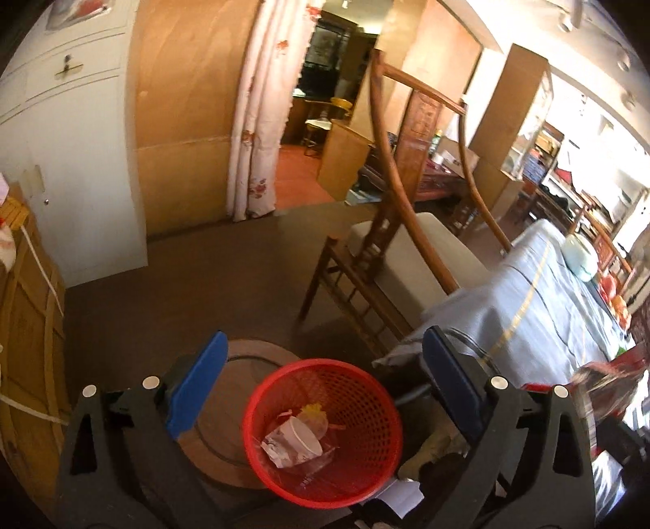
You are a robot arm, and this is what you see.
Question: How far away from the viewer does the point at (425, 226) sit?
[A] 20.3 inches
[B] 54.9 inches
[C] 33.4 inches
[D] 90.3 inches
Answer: [C]

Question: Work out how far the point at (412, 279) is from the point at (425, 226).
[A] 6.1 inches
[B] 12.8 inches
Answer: [B]

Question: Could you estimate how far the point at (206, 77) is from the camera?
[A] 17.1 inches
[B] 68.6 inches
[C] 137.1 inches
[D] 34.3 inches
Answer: [D]

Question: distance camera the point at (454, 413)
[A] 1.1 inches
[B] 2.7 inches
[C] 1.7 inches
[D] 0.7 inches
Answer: [B]

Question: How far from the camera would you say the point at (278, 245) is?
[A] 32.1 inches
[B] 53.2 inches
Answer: [B]

